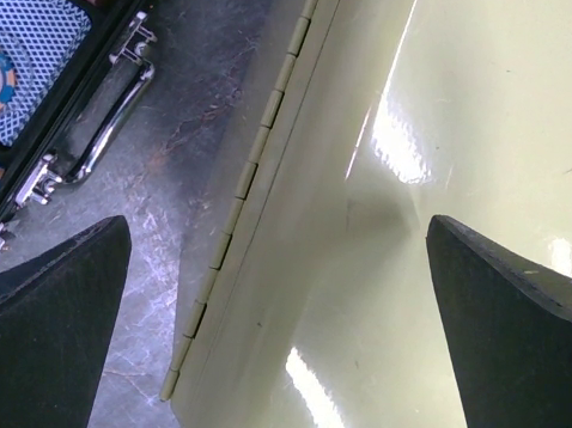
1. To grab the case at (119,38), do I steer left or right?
left
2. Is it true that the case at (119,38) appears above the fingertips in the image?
yes
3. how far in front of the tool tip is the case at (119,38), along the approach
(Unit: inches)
6.1
